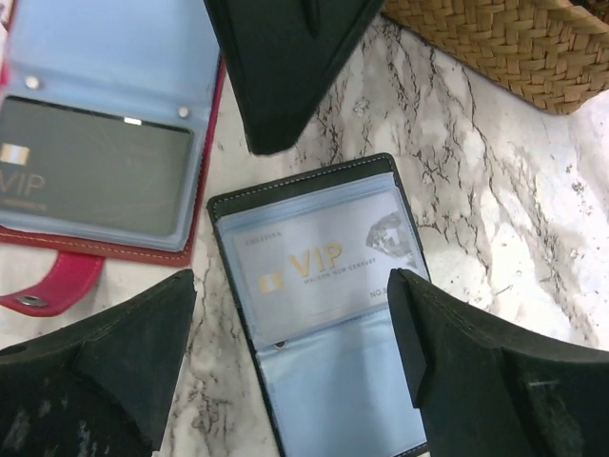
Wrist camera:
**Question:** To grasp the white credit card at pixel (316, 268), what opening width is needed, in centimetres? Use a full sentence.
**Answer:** A grasp on the white credit card at pixel (316, 268) requires a jaw opening of about 5.6 cm.

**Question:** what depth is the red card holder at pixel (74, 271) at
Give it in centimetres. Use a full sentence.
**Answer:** The distance between the lens and the red card holder at pixel (74, 271) is 17.4 cm.

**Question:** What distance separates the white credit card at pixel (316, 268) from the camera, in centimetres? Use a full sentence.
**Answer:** The distance from the camera to the white credit card at pixel (316, 268) is 18.8 cm.

